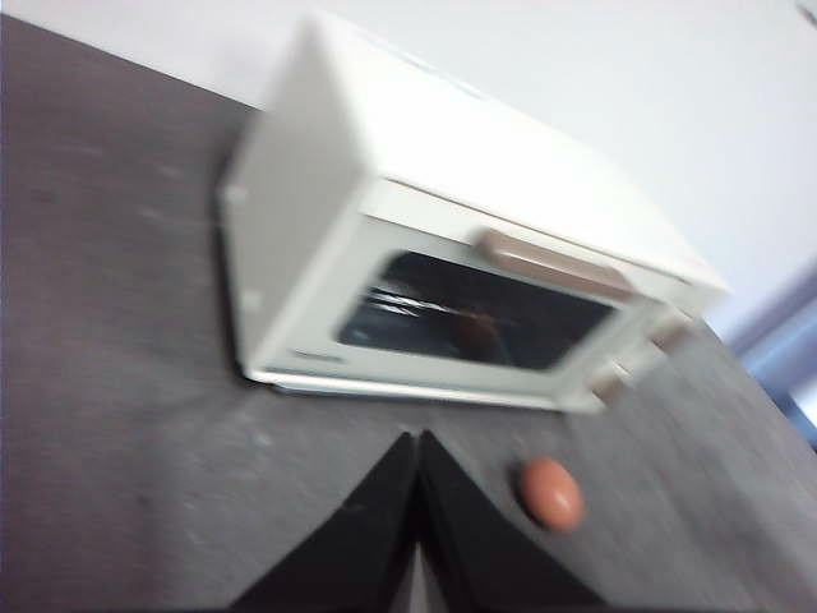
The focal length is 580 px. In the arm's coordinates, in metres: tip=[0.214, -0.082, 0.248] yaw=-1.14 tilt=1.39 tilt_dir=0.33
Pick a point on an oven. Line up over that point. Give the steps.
Oven: at (434, 256)
Going straight down, the gripper lands: below the picture
Error right in the picture ≈ 0.042 m
Error up in the picture ≈ 0.226 m
Picture right, in the arm's axes = (cos(yaw), sin(yaw)) = (cos(-1.14), sin(-1.14)) = (0.418, -0.909)
Picture up, in the arm's axes = (-sin(yaw), cos(yaw)) = (0.909, 0.418)
Move = error right · picture right + error up · picture up = 0.042 · (0.418, -0.909) + 0.226 · (0.909, 0.418) = (0.223, 0.056) m
Target = tip + move = (0.214, -0.082) + (0.223, 0.056) = (0.437, -0.026) m
Length of the move = √(0.223² + 0.056²) = 0.230 m
Lined up before moving (within 0.02 m)? 0.230 ≥ 0.02, so no
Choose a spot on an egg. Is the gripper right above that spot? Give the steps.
Egg: at (550, 494)
Going straight down, the gripper lands: below the picture
Error right in the picture ≈ 0.228 m
Error up in the picture ≈ 0.224 m
Picture right, in the arm's axes = (cos(yaw), sin(yaw)) = (cos(-1.14), sin(-1.14)) = (0.418, -0.909)
Picture up, in the arm's axes = (-sin(yaw), cos(yaw)) = (0.909, 0.418)
Move = error right · picture right + error up · picture up = 0.228 · (0.418, -0.909) + 0.224 · (0.909, 0.418) = (0.299, -0.114) m
Target = tip + move = (0.214, -0.082) + (0.299, -0.114) = (0.513, -0.196) m
Length of the move = √(0.299² + (-0.114)²) = 0.320 m
Lined up (within 0.02 m)? 0.320 ≥ 0.02, so no
